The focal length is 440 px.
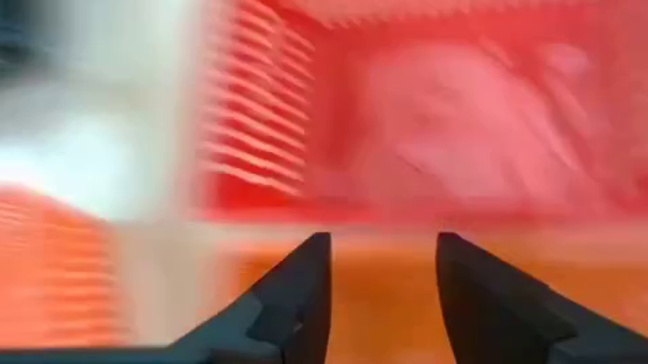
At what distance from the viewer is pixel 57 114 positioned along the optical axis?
0.27 metres

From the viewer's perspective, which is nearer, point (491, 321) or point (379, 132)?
point (491, 321)

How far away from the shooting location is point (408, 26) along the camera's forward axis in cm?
20.4

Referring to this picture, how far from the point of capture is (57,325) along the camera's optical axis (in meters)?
0.23

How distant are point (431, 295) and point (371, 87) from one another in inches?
3.79

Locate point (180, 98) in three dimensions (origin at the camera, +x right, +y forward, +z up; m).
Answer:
(-0.077, 0.241, 0.045)

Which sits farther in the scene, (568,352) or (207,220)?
(207,220)

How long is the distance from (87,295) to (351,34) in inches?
7.41

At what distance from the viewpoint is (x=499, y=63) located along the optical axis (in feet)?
0.61

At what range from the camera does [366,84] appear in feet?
0.67

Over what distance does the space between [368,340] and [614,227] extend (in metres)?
0.10

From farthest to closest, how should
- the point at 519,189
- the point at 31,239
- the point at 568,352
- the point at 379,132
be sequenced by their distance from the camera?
the point at 31,239, the point at 379,132, the point at 519,189, the point at 568,352

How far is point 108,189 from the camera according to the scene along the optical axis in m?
0.24

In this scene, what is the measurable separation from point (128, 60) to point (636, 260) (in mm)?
269

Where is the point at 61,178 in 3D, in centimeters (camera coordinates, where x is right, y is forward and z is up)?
(-14.8, 25.6, 0.2)

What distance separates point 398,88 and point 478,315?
139mm

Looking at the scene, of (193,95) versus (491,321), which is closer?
(491,321)

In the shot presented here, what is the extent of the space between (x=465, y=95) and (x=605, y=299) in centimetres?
9.7

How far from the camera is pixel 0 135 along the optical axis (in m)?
0.28

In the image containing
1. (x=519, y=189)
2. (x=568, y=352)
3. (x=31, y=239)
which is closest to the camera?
(x=568, y=352)

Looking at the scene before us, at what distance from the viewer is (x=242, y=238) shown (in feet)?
0.69

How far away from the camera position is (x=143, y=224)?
9.09 inches

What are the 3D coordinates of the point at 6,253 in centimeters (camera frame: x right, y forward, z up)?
(-17.8, 25.4, -4.0)
